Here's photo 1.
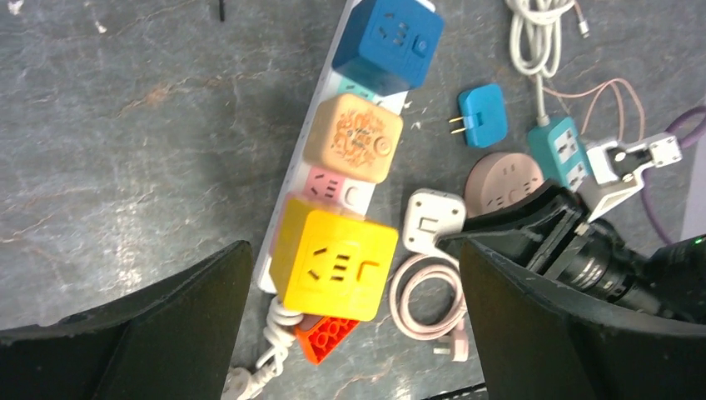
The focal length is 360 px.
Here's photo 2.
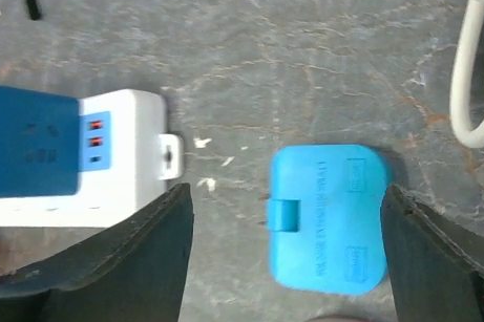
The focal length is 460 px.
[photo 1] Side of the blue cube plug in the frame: right.
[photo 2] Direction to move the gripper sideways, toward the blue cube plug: left.
